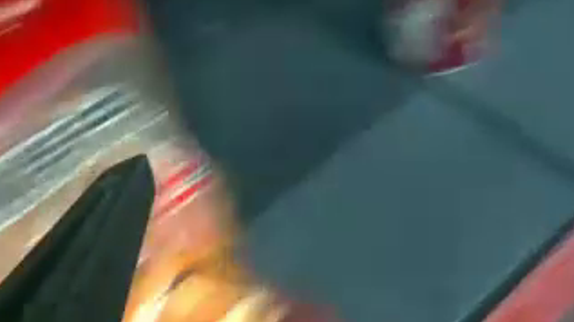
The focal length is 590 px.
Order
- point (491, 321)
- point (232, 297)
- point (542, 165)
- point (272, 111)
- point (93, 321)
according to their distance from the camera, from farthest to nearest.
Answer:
point (272, 111)
point (542, 165)
point (491, 321)
point (232, 297)
point (93, 321)

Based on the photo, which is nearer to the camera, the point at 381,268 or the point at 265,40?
the point at 381,268

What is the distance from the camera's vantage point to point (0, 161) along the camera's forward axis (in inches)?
10.28

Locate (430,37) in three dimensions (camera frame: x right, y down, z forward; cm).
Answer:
(9.7, -8.2, 40.0)

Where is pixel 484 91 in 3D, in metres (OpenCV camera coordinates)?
(0.134, -0.047, 0.397)

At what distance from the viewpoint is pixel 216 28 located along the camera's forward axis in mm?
468

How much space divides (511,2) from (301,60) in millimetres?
165

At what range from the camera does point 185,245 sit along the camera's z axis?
26.3 cm

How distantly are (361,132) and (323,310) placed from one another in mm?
128

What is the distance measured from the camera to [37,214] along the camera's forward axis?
0.26 meters

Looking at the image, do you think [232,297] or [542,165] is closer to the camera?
[232,297]

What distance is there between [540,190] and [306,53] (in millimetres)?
200

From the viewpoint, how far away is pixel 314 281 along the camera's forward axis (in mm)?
331

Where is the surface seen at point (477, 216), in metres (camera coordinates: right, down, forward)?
(0.111, 0.032, 0.337)

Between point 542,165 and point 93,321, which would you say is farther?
point 542,165

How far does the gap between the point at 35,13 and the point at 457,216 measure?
0.24 m

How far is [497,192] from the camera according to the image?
1.132 feet

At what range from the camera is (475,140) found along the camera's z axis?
37.2cm

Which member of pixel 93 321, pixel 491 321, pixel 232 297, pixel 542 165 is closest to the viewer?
pixel 93 321

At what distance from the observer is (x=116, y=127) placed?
0.891 feet

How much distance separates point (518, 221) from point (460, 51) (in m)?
0.13

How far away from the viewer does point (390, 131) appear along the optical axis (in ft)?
1.28
